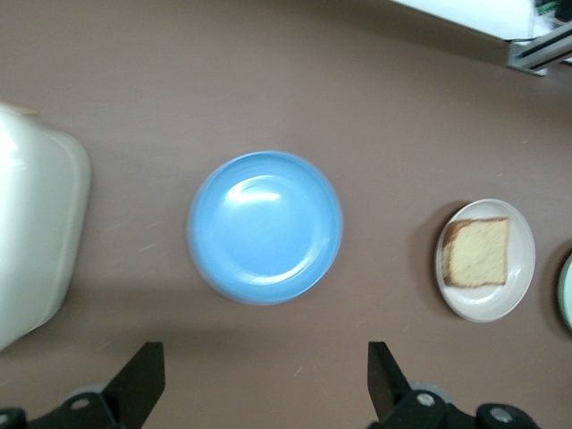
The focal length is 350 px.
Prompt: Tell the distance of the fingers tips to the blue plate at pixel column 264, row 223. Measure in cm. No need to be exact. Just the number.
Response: 31

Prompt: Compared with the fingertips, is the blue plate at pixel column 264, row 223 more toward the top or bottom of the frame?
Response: top

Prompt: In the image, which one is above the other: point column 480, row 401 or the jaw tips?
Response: the jaw tips

